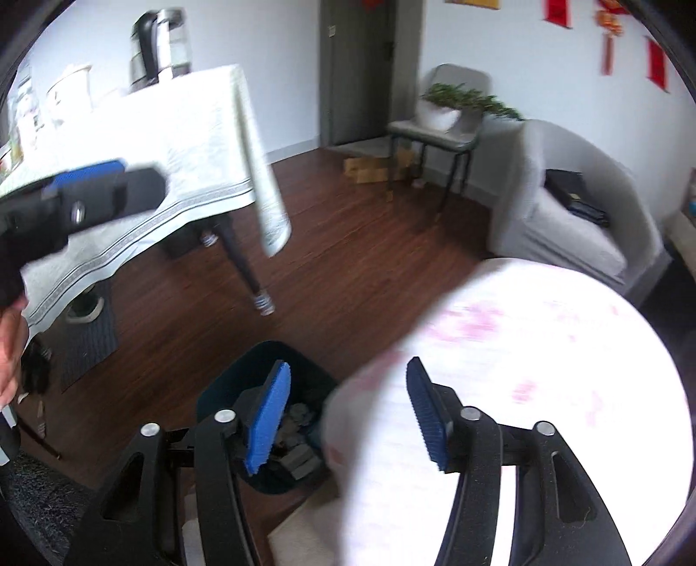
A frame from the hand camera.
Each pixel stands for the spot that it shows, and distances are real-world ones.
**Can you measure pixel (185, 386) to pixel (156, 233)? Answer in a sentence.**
Between pixel (185, 386) and pixel (156, 233), the distance is 19.3 in.

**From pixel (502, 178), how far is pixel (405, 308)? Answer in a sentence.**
In the real scene, pixel (502, 178) and pixel (405, 308) are separated by 42.0 in, point to point.

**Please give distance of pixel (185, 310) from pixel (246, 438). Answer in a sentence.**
The Euclidean distance from pixel (185, 310) to pixel (246, 438) measures 37.9 in.

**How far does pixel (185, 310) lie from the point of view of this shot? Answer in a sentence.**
Judging by eye, pixel (185, 310) is 33.6 in from the camera.

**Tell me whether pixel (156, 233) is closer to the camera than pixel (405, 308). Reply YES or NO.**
YES

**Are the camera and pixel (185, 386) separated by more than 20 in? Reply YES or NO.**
YES

